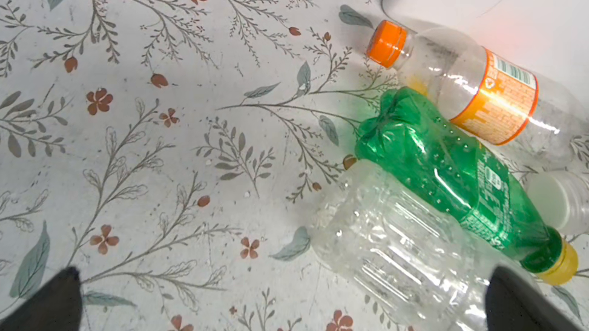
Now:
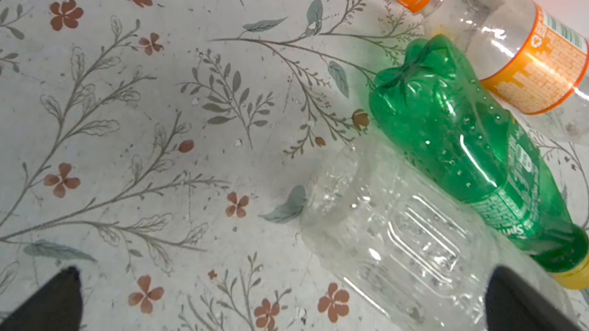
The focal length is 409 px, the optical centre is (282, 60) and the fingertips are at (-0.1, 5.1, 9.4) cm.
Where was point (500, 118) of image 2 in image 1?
[468, 147]
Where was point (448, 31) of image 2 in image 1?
[421, 78]
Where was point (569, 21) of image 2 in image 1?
[519, 61]
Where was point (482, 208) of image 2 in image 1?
[463, 227]
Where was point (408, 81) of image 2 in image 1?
[383, 131]
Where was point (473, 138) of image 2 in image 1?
[444, 170]
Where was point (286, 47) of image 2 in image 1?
[281, 108]
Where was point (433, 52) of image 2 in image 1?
[400, 104]
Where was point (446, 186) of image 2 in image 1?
[430, 212]
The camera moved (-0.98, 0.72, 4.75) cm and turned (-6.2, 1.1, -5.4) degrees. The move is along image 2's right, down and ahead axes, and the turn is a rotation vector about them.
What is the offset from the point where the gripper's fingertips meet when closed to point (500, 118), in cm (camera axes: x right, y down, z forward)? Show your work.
Match in image 1: (468, 147)
Lens distortion: small
With the camera's turn undone = (468, 147) rotated by (6.2, -1.1, 5.4) degrees = (449, 117)
Shift in x = 449 − 500 = -51 px
Pixels from centre = 449 − 282 = 167 px
Depth = (focal length × move right − pixels from centre × move ahead) / shift = (409 × (-0.98) − 167 × 4.75) / (-51) = (-400.82 − 793.25) / (-51) = -1194.07 / (-51) = 23.4 cm
Right of the camera ≈ 12.6 cm
Down from the camera ≈ 3.1 cm
From the fingertips = (right, down, depth) − fingertips = (12.6, 3.1, 23.4) − (-0.1, 5.1, 9.4) = (12.7, -2.0, 14.0) cm
Would closing now pinch that exact spot? no
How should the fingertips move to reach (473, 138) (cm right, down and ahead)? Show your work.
Match in image 1: (444, 170)
Lens distortion: small
With the camera's turn undone = (444, 170) rotated by (6.2, -1.1, 5.4) degrees = (423, 137)
Shift in x = 423 − 473 = -50 px
Pixels from centre = 423 − 282 = 141 px
Depth = (focal length × move right − pixels from centre × move ahead) / shift = (409 × (-0.98) − 141 × 4.75) / (-50) = (-400.82 − 669.75) / (-50) = -1070.57 / (-50) = 21.4 cm
Right of the camera ≈ 10.0 cm
Down from the camera ≈ 3.9 cm
From the fingertips = (right, down, depth) − fingertips = (10.0, 3.9, 21.4) − (-0.1, 5.1, 9.4) = (10.1, -1.2, 12.0) cm
Would closing now pinch that exact spot? no
